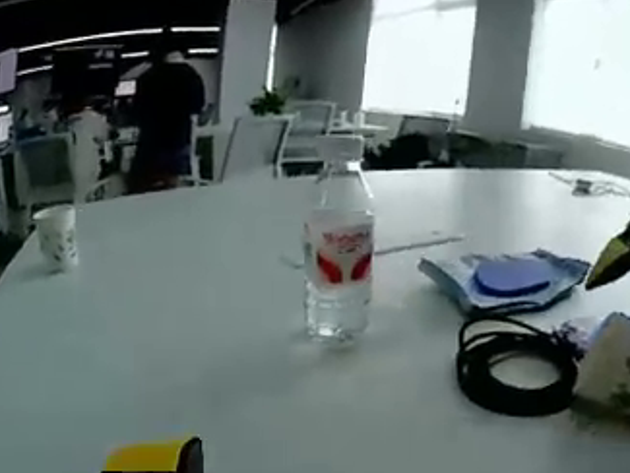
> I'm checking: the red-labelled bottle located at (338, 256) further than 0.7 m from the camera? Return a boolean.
false
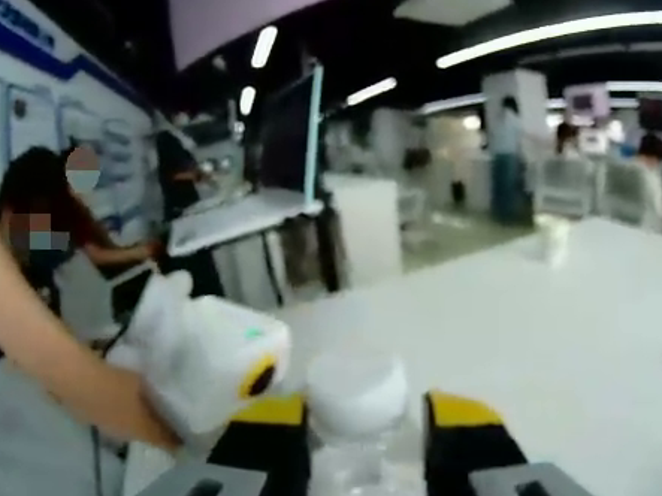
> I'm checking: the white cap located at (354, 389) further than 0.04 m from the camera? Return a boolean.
true
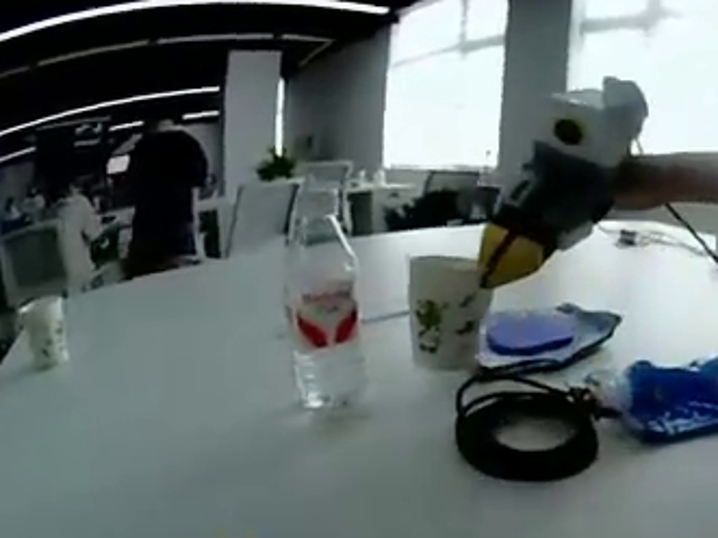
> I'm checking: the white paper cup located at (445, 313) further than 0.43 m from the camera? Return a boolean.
false
